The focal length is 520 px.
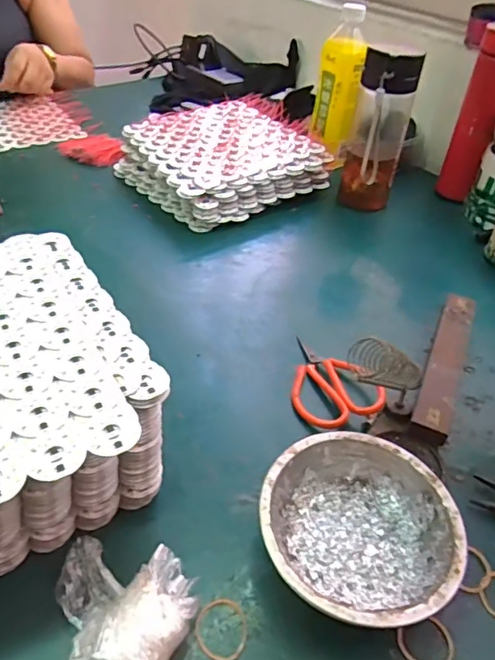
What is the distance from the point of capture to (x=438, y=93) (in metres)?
0.734

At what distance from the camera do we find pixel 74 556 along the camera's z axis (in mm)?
327

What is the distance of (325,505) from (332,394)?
0.346 feet

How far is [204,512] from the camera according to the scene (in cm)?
37.0

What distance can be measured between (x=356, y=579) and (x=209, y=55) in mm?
939

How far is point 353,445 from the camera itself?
38.0 centimetres

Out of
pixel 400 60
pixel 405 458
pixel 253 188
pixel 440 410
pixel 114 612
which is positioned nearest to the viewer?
pixel 114 612

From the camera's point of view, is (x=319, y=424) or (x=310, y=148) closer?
(x=319, y=424)

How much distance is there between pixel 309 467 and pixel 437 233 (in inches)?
16.95

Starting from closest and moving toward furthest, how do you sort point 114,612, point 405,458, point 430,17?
point 114,612
point 405,458
point 430,17

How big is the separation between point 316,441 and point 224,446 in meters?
0.082

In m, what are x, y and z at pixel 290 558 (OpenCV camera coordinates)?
(0.028, 0.150, 0.341)

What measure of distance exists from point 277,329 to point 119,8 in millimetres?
1231

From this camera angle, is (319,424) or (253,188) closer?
(319,424)

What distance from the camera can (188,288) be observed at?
559 millimetres

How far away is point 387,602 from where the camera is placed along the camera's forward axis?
1.051 feet

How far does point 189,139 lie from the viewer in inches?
27.80

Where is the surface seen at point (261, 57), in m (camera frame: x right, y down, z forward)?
(0.026, -0.500, 0.954)

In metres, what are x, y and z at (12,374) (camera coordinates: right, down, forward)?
(-0.140, 0.027, 0.309)

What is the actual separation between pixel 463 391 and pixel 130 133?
54.3 cm

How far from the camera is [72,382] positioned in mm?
309

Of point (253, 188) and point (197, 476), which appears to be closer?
point (197, 476)

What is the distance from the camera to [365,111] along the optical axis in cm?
61.7
